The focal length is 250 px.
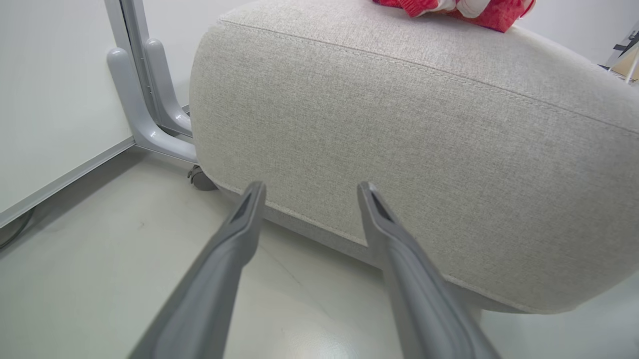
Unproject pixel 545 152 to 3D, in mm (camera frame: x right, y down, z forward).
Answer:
(184, -14, 191)

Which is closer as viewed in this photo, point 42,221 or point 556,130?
point 556,130

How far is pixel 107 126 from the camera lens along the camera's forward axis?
0.43m

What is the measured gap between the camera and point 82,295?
0.32 meters

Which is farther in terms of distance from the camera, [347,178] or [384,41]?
[347,178]

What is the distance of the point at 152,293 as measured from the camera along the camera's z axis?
13.48 inches

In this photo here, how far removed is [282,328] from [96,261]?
11.91 inches

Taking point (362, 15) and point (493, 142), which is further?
point (362, 15)

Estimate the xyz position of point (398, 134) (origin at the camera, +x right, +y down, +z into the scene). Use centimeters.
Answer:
(7.3, -3.3, 22.4)

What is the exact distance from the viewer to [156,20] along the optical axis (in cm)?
45.4

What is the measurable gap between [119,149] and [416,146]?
52.9cm

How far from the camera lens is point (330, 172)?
0.886ft

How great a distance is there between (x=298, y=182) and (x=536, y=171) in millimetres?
228

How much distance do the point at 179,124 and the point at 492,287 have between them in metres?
0.62

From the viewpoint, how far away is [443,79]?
20.7cm

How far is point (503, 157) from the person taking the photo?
0.661ft

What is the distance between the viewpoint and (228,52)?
0.26m
